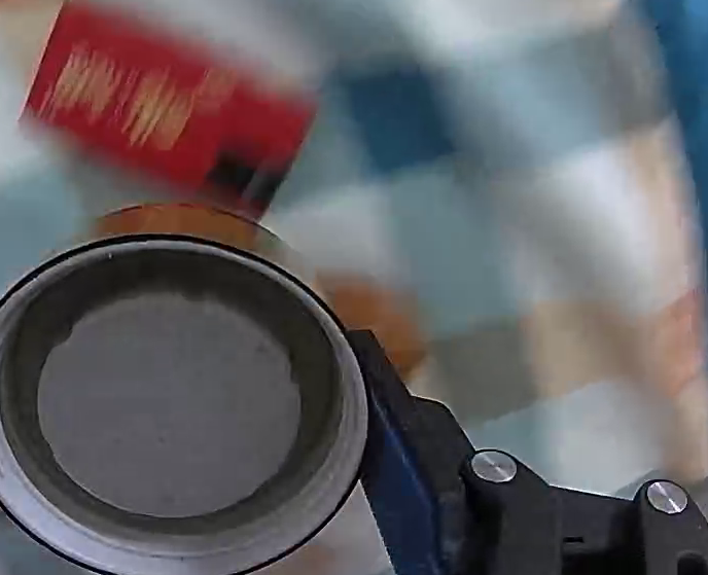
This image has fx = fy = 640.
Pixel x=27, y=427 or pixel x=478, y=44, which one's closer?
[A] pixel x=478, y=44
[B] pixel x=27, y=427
[B]
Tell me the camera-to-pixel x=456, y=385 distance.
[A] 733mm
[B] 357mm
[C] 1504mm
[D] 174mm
[D]
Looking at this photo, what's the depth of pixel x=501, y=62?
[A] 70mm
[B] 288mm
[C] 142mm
[C]
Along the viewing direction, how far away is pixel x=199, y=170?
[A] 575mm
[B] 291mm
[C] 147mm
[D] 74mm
[C]
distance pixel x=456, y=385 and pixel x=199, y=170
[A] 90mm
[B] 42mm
[A]
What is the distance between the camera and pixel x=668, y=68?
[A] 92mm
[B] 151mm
[B]
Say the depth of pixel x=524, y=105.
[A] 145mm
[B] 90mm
[A]
